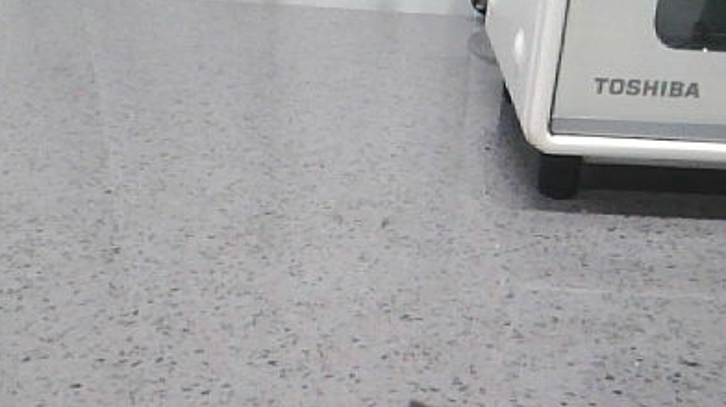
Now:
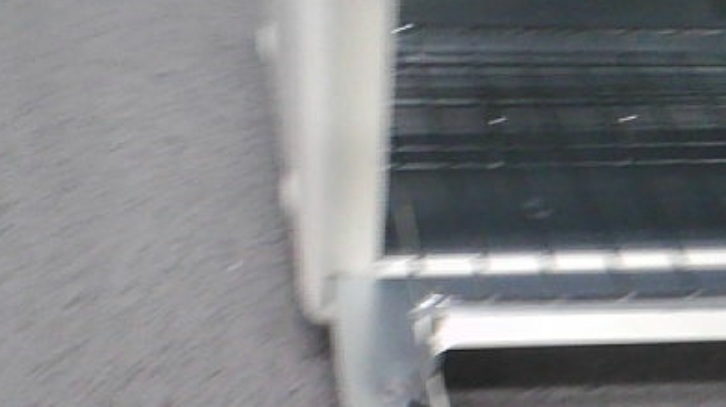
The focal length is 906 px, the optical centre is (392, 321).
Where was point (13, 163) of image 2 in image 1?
[265, 99]
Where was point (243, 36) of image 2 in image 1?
[457, 54]
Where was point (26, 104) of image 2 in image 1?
[275, 74]
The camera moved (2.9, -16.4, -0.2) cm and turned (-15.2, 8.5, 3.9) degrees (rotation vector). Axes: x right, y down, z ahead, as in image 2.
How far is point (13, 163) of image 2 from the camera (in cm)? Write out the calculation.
Match in image 1: (265, 99)
Lens distortion: small
With the camera's turn undone = (265, 99) rotated by (15.2, -8.5, -3.9) degrees = (74, -179)
Disparity in y = -179 - 163 = -342 px
Pixels from centre = -179 - 321 = -500 px
Depth = (focal length · move down - pixels from centre · move ahead) / disparity = (906 · (-16.4) - (-500) · (-0.2)) / (-342) = (-14858.4 - 100) / (-342) = -14958.4 / (-342) = 43.7 cm
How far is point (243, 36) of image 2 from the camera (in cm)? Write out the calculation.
Match in image 1: (457, 54)
Lens distortion: small
With the camera's turn undone = (457, 54) rotated by (15.2, -8.5, -3.9) degrees = (292, -238)
Disparity in y = -238 - 36 = -274 px
Pixels from centre = -238 - 321 = -559 px
Depth = (focal length · move down - pixels from centre · move ahead) / disparity = (906 · (-16.4) - (-559) · (-0.2)) / (-274) = (-14858.4 - 111.8) / (-274) = -14970.2 / (-274) = 54.6 cm
